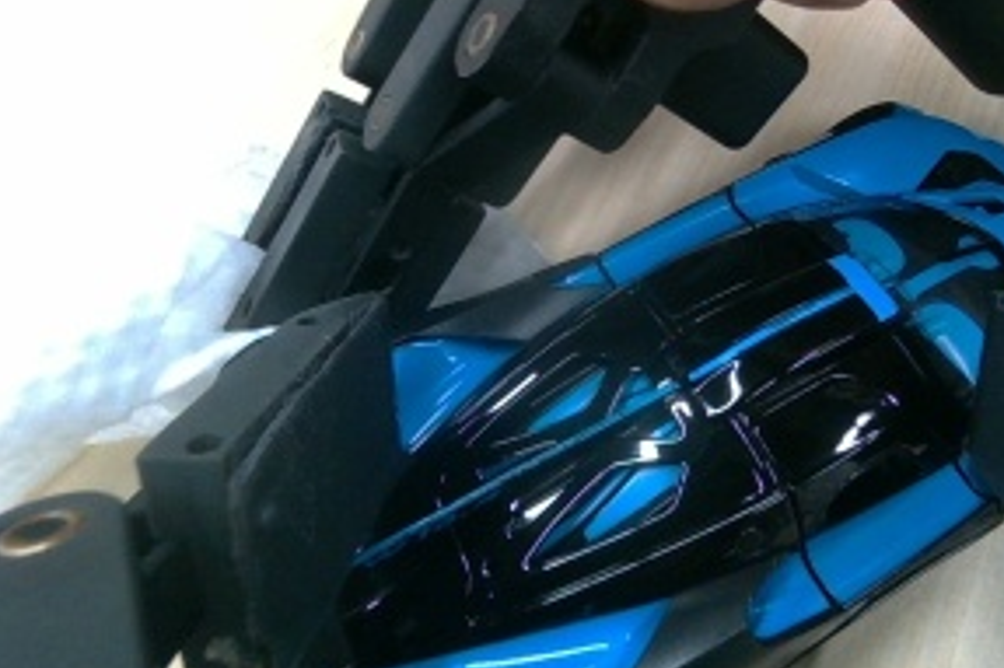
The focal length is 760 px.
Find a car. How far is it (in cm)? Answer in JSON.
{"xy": [680, 480], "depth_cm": 9.2}
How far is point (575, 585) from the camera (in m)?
0.088
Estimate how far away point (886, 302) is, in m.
0.102
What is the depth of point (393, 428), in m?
0.090
